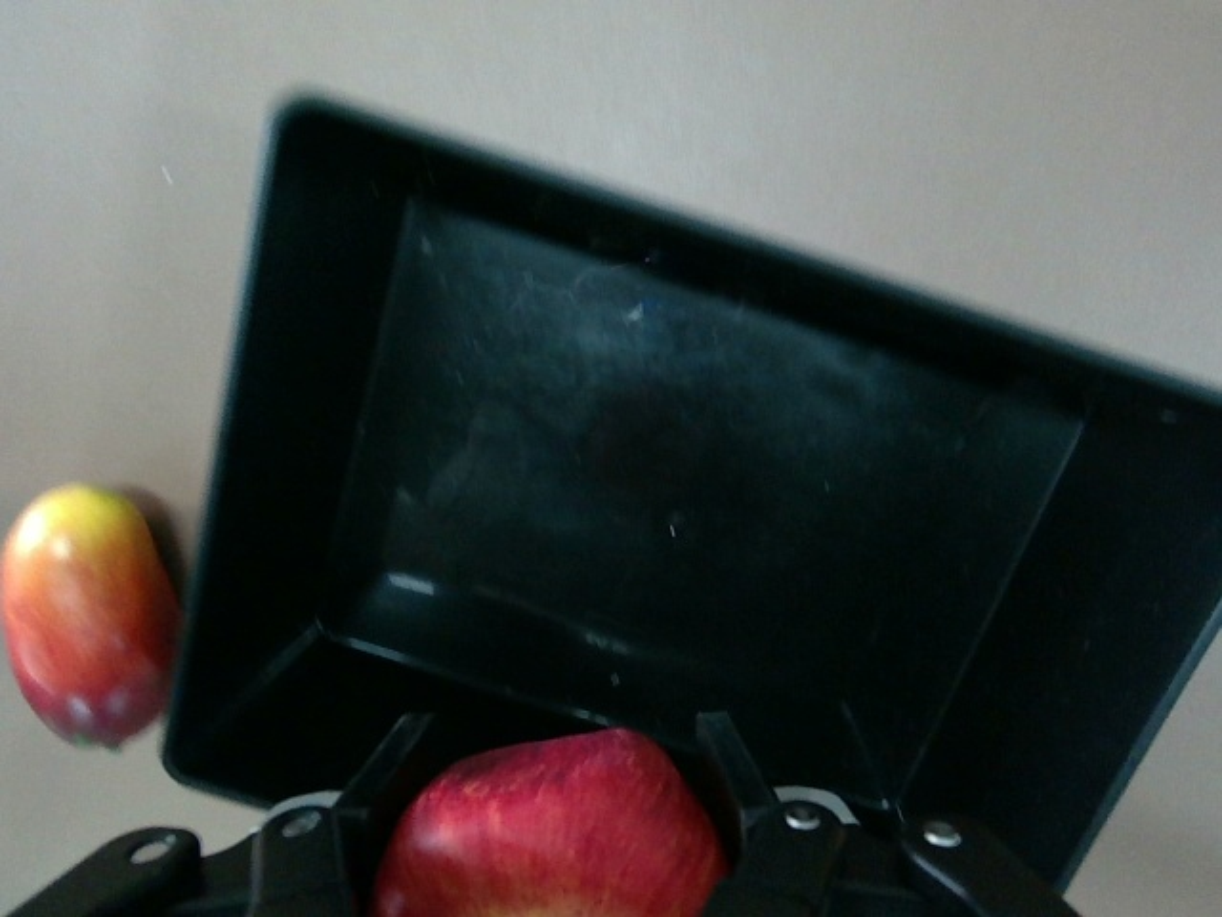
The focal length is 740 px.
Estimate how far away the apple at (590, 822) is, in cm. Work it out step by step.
Actual span: about 5.5 cm
Edges: (398, 822), (711, 822)
Span in pixels = 711 - 398 = 313 px
Depth = focal length * actual span / span in pixels = 740 * 5.5 / 313 = 13.0 cm
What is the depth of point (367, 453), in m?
0.338
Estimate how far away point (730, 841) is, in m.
0.125
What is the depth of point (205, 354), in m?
0.331
